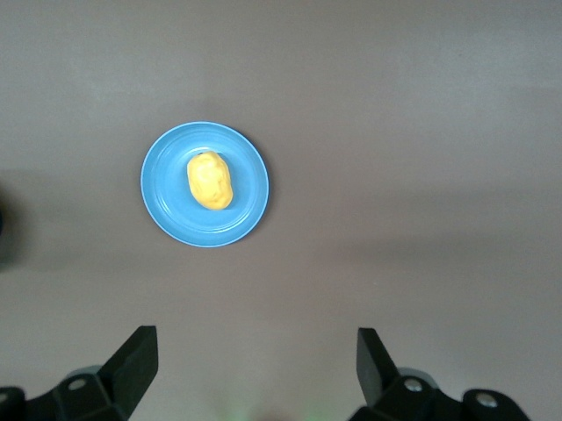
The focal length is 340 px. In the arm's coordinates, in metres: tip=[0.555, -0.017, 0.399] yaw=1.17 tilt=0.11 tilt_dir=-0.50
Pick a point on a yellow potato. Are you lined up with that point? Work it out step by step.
Yellow potato: at (207, 168)
Where the gripper would land: (276, 193)
Offset right in the image: about -0.097 m
Offset up in the image: about 0.048 m
Image right, in the arm's axes = (cos(yaw), sin(yaw)) = (cos(1.17), sin(1.17)) = (0.390, 0.921)
Image up, in the arm's axes = (-sin(yaw), cos(yaw)) = (-0.921, 0.390)
Move = offset right * image right + offset up * image up = -0.097 * (0.390, 0.921) + 0.048 * (-0.921, 0.390) = (-0.082, -0.071) m
Target = tip + move = (0.555, -0.017) + (-0.082, -0.071) = (0.473, -0.088) m
Length of the move = sqrt((-0.082)^2 + (-0.071)^2) = 0.108 m
Lined up (within 0.02 m)? 0.108 >= 0.02, so no
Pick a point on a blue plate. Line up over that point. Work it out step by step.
Blue plate: at (196, 225)
Where the gripper would land: (276, 193)
Offset right in the image: about -0.132 m
Offset up in the image: about -0.049 m
Image right, in the arm's axes = (cos(yaw), sin(yaw)) = (cos(1.17), sin(1.17)) = (0.390, 0.921)
Image up, in the arm's axes = (-sin(yaw), cos(yaw)) = (-0.921, 0.390)
Move = offset right * image right + offset up * image up = -0.132 * (0.390, 0.921) + (-0.049) * (-0.921, 0.390) = (-0.006, -0.141) m
Target = tip + move = (0.555, -0.017) + (-0.006, -0.141) = (0.549, -0.158) m
Length of the move = sqrt((-0.006)^2 + (-0.141)^2) = 0.141 m
Lined up already (within 0.02 m)? 0.141 >= 0.02, so no
